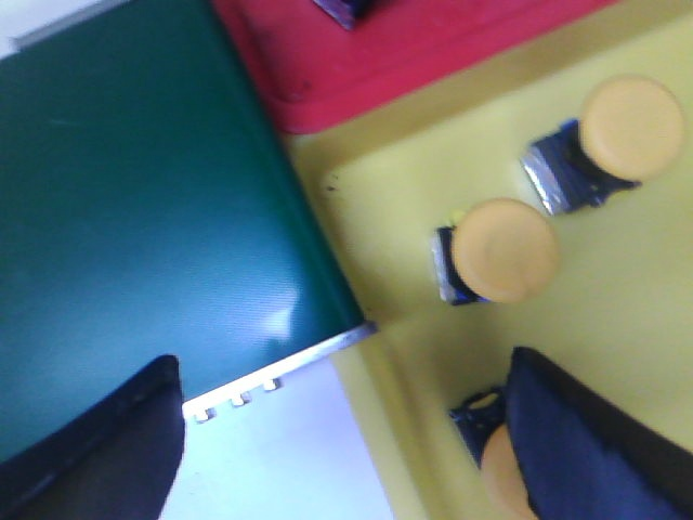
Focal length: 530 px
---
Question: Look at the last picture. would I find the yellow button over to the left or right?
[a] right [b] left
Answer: [a] right

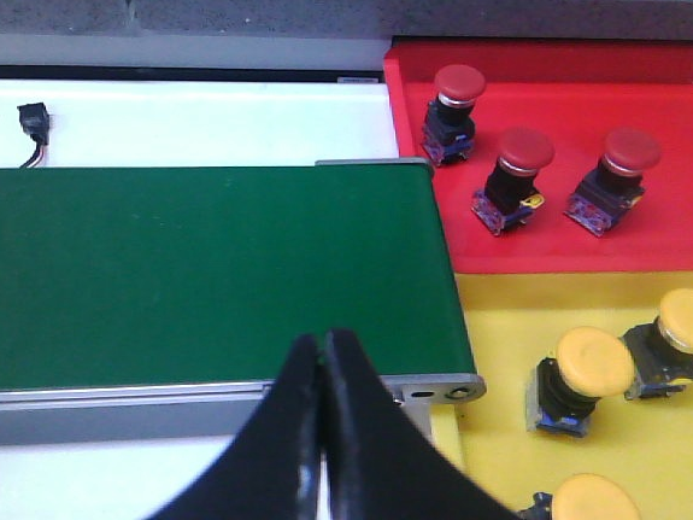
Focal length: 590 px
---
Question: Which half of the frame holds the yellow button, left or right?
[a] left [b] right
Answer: [b] right

